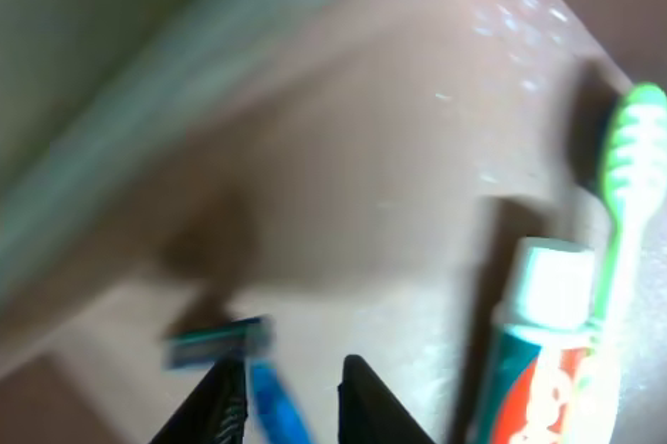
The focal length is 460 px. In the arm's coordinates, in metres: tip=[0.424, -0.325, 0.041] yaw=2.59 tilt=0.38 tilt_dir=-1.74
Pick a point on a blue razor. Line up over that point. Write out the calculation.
Blue razor: at (234, 343)
Where the gripper would land: (298, 313)
Offset right in the picture ≈ -0.019 m
Offset up in the picture ≈ -0.011 m
Picture right, in the arm's axes = (cos(yaw), sin(yaw)) = (cos(2.59), sin(2.59)) = (-0.852, 0.524)
Picture up, in the arm's axes = (-sin(yaw), cos(yaw)) = (-0.524, -0.852)
Move = offset right × picture right + offset up × picture up = -0.019 × (-0.852, 0.524) + (-0.011) × (-0.524, -0.852) = (0.022, -0.001) m
Goal = tip + move = (0.424, -0.325) + (0.022, -0.001) = (0.446, -0.326) m
Distance to move = √(0.022² + (-0.001)²) = 0.022 m
Lined up before moving (within 0.02 m)? 0.022 ≥ 0.02, so no
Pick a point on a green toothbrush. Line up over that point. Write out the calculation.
Green toothbrush: at (625, 172)
Where the gripper would land: (298, 313)
Offset right in the picture ≈ 0.083 m
Offset up in the picture ≈ 0.043 m
Picture right, in the arm's axes = (cos(yaw), sin(yaw)) = (cos(2.59), sin(2.59)) = (-0.852, 0.524)
Picture up, in the arm's axes = (-sin(yaw), cos(yaw)) = (-0.524, -0.852)
Move = offset right × picture right + offset up × picture up = 0.083 × (-0.852, 0.524) + 0.043 × (-0.524, -0.852) = (-0.093, 0.007) m
Goal = tip + move = (0.424, -0.325) + (-0.093, 0.007) = (0.331, -0.318) m
Distance to move = √((-0.093)² + 0.007²) = 0.093 m
Lined up before moving (within 0.02 m)? 0.093 ≥ 0.02, so no
